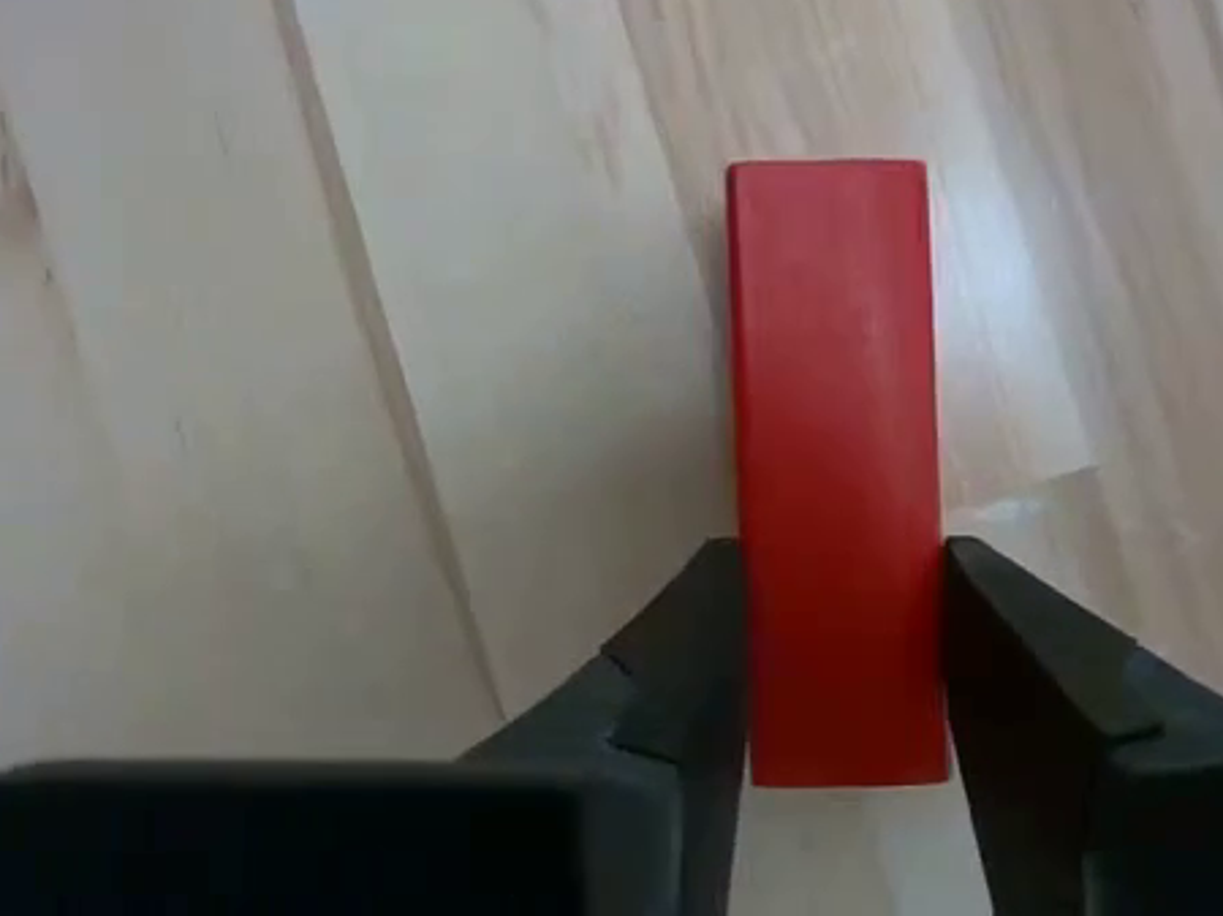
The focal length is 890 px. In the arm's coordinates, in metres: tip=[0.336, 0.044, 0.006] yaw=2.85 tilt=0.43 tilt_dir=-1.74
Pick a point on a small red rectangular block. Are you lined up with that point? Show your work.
Small red rectangular block: at (830, 455)
Spot straight below the gripper: (825, 581)
Error right in the image ≈ 0.000 m
Error up in the image ≈ 0.016 m
Image right, in the arm's axes = (cos(yaw), sin(yaw)) = (cos(2.85), sin(2.85)) = (-0.958, 0.287)
Image up, in the arm's axes = (-sin(yaw), cos(yaw)) = (-0.287, -0.958)
Move = error right · image right + error up · image up = 0.000 · (-0.958, 0.287) + 0.016 · (-0.287, -0.958) = (-0.005, -0.015) m
Goal = tip + move = (0.336, 0.044) + (-0.005, -0.015) = (0.331, 0.029) m
Length of the move = √((-0.005)² + (-0.015)²) = 0.016 m
Lined up (within 0.02 m)? 0.016 < 0.02, so yes
